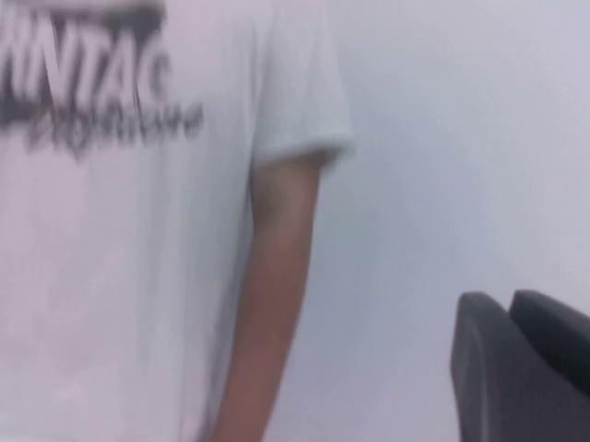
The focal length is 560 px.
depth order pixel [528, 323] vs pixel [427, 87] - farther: pixel [427, 87]
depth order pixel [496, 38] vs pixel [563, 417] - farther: pixel [496, 38]
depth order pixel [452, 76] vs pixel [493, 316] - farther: pixel [452, 76]
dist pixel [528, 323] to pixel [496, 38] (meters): 0.556
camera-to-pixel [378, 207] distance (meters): 0.603
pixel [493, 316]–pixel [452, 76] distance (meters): 0.531
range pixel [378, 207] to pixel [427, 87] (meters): 0.136
